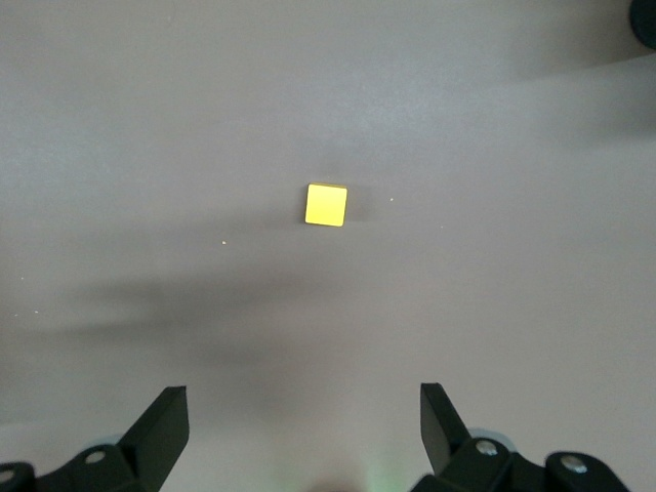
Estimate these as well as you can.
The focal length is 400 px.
<question>Edge to edge, how wide is the small bright yellow cube? Answer in centimetres.</question>
<answer>The small bright yellow cube: about 4.7 cm.</answer>
<question>What distance is the small bright yellow cube from the camera at? Answer in centimetres.</question>
<answer>That's 50.8 cm.</answer>
